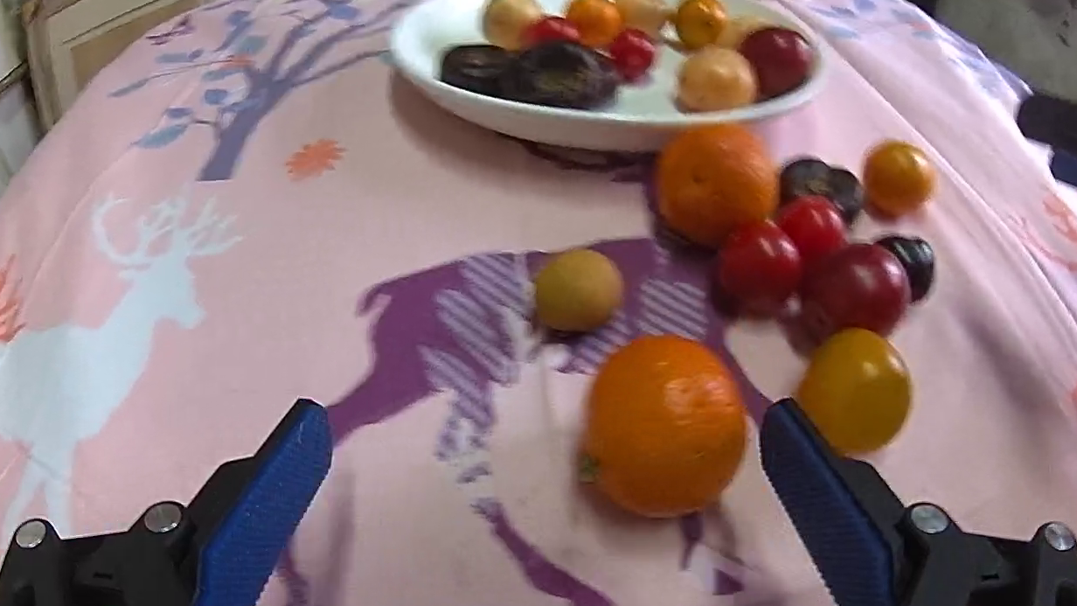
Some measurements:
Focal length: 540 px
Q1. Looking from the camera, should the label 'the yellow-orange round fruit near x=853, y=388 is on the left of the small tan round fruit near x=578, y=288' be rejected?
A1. yes

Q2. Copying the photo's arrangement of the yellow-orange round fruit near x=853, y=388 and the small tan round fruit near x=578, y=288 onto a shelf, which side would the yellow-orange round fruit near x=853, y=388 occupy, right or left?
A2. right

